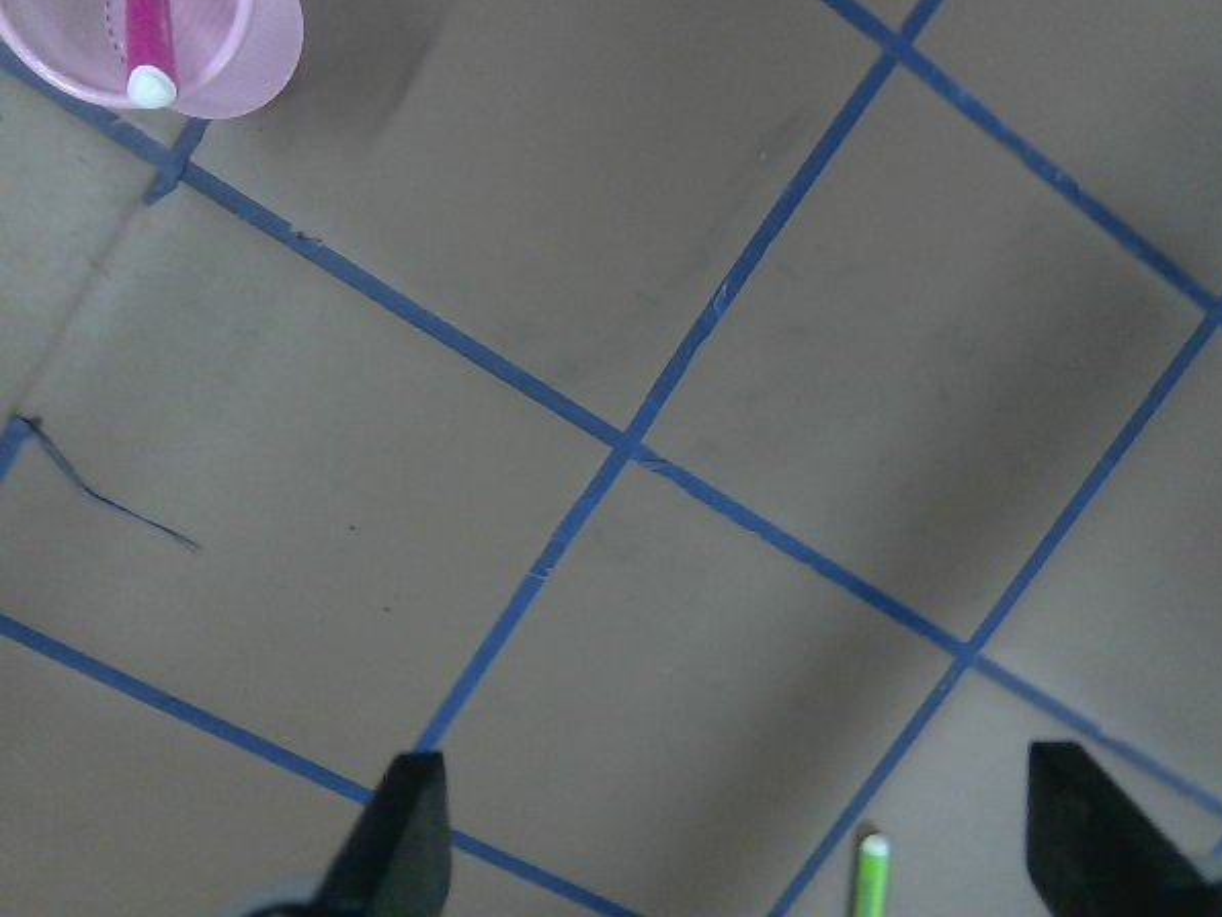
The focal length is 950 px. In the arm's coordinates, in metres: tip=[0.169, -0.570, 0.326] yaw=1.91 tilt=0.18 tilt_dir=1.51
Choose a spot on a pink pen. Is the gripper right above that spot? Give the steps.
Pink pen: at (152, 76)
Going straight down, the gripper lands at: (578, 425)
Error right in the image ≈ -0.146 m
Error up in the image ≈ 0.148 m
Image right, in the arm's axes = (cos(yaw), sin(yaw)) = (cos(1.91), sin(1.91)) = (-0.333, 0.943)
Image up, in the arm's axes = (-sin(yaw), cos(yaw)) = (-0.943, -0.333)
Move = error right · image right + error up · image up = -0.146 · (-0.333, 0.943) + 0.148 · (-0.943, -0.333) = (-0.091, -0.187) m
Goal = tip + move = (0.169, -0.570) + (-0.091, -0.187) = (0.078, -0.757) m
Distance to move = √((-0.091)² + (-0.187)²) = 0.208 m
Lined up (within 0.02 m)? 0.208 ≥ 0.02, so no
